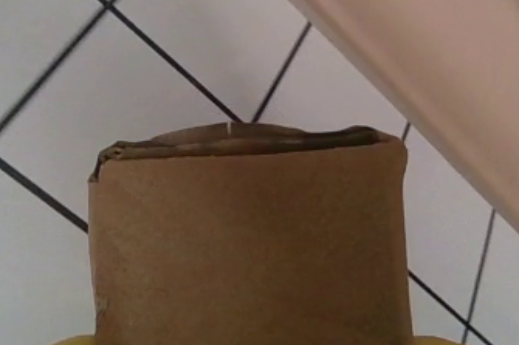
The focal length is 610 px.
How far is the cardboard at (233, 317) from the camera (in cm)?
8.6
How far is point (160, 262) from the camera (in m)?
0.09
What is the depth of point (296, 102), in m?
0.37
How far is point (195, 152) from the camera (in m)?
0.10
